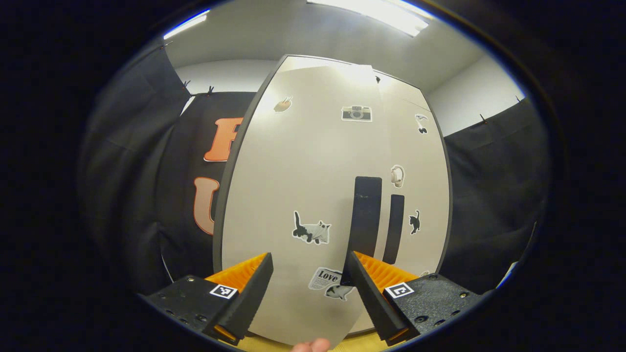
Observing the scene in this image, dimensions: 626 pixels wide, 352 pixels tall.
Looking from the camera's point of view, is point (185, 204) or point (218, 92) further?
point (218, 92)

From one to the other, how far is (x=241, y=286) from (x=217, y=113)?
101.3 cm

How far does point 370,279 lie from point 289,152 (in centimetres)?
22.4

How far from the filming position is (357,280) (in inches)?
4.13

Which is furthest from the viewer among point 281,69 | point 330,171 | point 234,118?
point 234,118

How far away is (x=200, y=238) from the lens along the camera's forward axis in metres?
0.603

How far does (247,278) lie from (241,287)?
0.014 metres

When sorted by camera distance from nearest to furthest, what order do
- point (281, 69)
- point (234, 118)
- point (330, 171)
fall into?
point (330, 171) → point (281, 69) → point (234, 118)

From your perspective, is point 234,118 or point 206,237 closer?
point 206,237

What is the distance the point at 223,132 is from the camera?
731mm

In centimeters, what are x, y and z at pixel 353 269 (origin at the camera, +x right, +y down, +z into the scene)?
(4.0, 9.9, 12.2)

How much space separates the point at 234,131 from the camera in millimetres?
744

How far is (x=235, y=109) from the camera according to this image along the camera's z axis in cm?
78.2

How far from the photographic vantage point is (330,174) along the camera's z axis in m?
0.238

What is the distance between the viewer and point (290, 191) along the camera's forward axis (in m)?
0.233

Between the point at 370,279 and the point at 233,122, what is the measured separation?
0.939 m

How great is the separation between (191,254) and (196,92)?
48.94 inches

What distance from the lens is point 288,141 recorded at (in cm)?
25.4

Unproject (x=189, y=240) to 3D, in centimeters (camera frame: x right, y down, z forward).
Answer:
(-67.0, 38.2, 58.9)

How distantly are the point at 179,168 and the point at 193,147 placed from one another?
15.9 cm

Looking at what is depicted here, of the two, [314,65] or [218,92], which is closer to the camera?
[314,65]

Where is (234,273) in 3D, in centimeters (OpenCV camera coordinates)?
(-6.0, 8.4, 9.0)

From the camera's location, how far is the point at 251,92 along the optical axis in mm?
835
